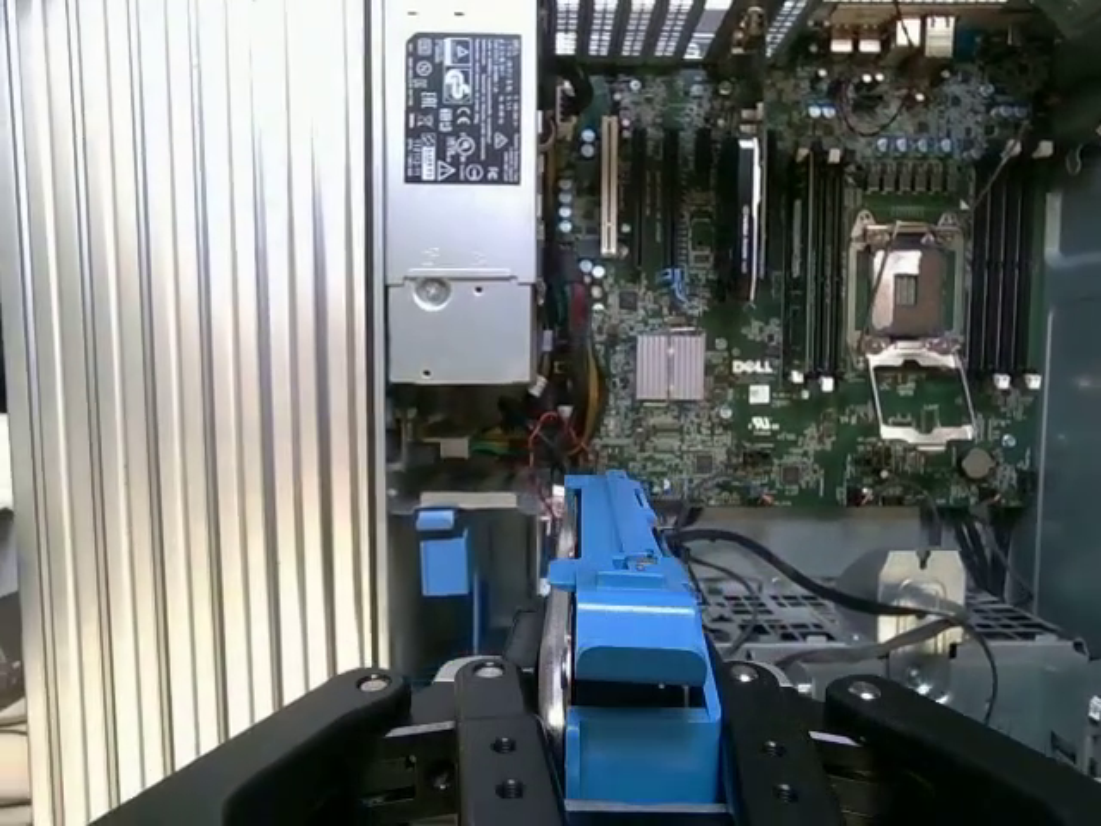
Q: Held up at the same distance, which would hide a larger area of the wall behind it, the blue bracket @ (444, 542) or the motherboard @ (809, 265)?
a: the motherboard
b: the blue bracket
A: a: the motherboard
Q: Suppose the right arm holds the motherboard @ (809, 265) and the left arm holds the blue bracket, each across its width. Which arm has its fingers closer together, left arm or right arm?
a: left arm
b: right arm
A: a: left arm
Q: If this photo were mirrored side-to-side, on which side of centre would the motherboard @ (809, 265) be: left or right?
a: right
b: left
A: b: left
